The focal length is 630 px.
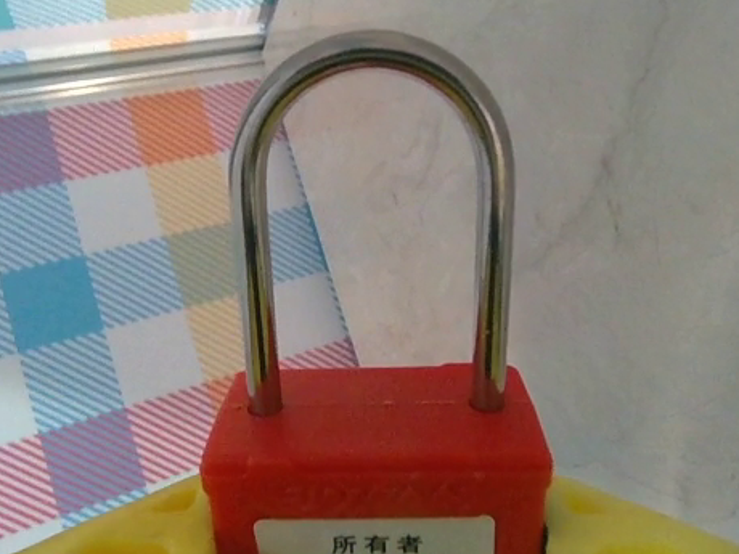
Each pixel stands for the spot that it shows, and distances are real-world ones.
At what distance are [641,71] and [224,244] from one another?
566 mm

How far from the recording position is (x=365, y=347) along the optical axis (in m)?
0.678

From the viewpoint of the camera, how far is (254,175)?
76 mm

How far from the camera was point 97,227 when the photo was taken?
70.8cm

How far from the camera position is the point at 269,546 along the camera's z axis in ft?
0.247

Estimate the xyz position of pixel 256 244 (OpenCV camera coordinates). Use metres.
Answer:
(-0.014, -0.004, 0.077)

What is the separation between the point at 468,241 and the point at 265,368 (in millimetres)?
360

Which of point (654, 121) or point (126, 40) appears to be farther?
point (126, 40)

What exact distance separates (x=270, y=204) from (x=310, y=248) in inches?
2.86

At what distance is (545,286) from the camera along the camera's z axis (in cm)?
36.4

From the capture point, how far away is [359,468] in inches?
2.80

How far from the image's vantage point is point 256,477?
72 mm

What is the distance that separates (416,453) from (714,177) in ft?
0.744

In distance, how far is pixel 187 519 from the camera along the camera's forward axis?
0.076 metres

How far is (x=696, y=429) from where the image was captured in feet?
0.947

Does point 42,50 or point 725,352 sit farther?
point 42,50

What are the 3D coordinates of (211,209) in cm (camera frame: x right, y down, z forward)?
(-18.9, -8.1, 75.4)

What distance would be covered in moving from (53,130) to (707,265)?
2.275 feet

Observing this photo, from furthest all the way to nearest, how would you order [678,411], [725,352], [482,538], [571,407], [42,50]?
[42,50], [571,407], [678,411], [725,352], [482,538]

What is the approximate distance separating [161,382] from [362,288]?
0.831 ft

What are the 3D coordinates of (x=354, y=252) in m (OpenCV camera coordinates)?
(-0.015, -0.024, 0.635)

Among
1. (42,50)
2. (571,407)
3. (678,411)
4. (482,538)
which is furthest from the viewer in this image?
(42,50)

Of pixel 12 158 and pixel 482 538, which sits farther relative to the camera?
pixel 12 158
